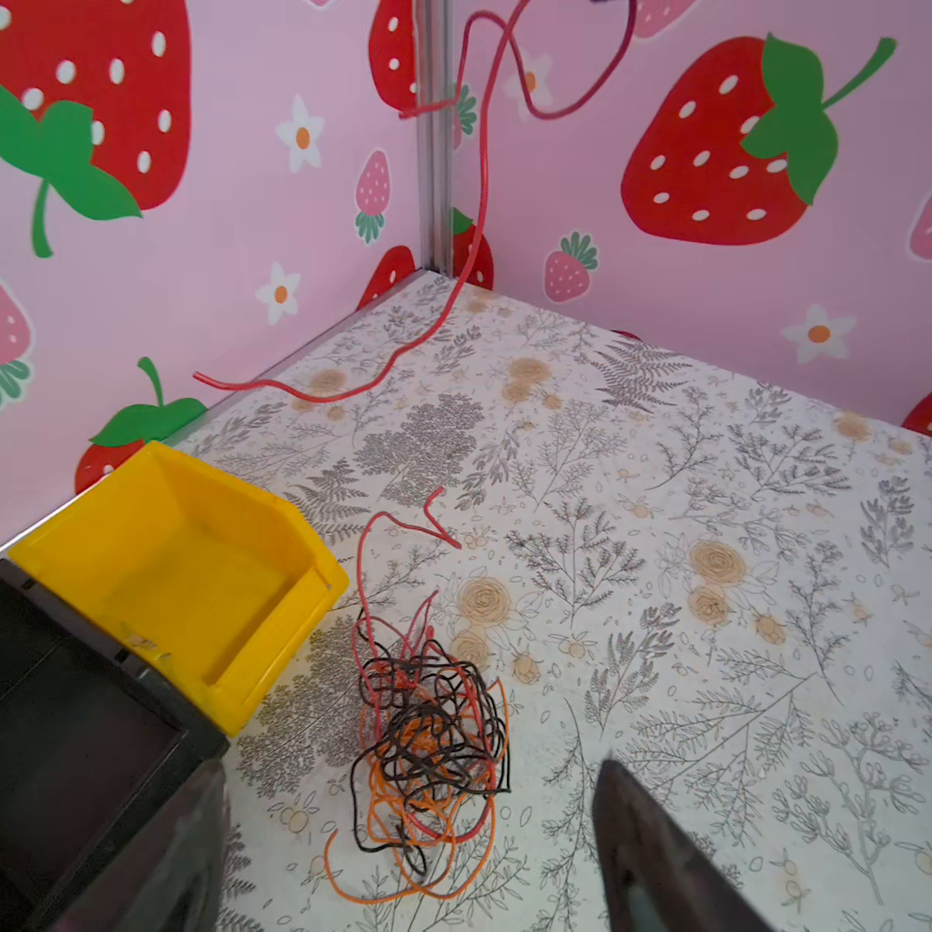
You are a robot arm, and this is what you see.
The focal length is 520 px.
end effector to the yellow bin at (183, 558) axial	29.3cm
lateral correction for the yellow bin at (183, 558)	Left
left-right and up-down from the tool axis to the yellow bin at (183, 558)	Left: 18.0cm, down: 14.8cm
